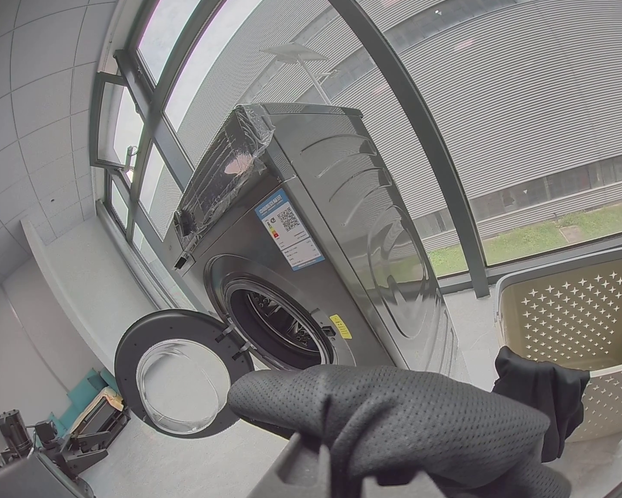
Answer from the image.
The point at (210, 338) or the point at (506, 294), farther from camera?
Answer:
The point at (210, 338).
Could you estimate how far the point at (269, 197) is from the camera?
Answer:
Around 30.1 centimetres.
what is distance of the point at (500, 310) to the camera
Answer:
Around 33.4 centimetres.
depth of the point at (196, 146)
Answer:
Around 150.7 centimetres.
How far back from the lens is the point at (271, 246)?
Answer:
Around 34.4 centimetres.
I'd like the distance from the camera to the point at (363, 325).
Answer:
Around 32.2 centimetres.
